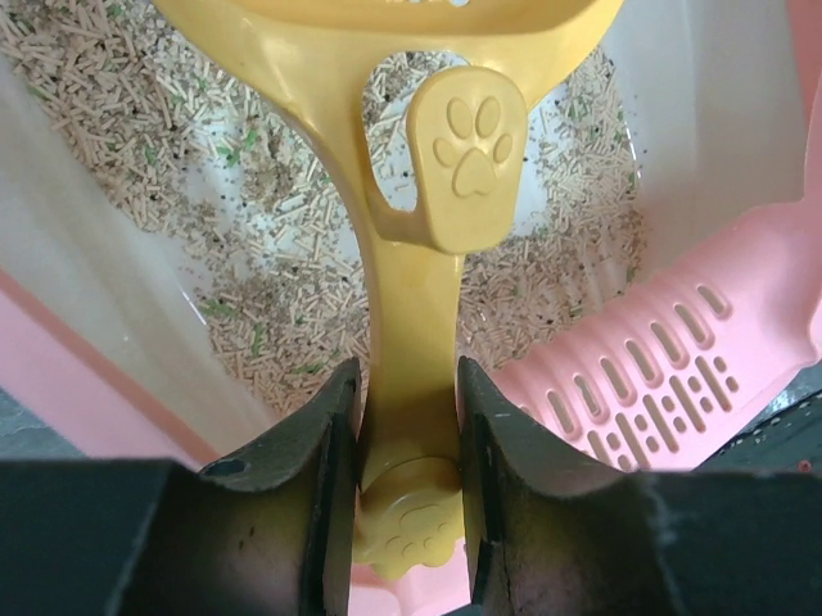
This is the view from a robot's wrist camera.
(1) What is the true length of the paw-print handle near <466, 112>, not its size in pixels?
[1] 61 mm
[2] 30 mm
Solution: 2
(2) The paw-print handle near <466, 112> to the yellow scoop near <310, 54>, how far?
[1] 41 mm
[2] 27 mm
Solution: 2
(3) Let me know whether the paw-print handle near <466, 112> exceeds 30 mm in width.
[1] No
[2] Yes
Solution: 1
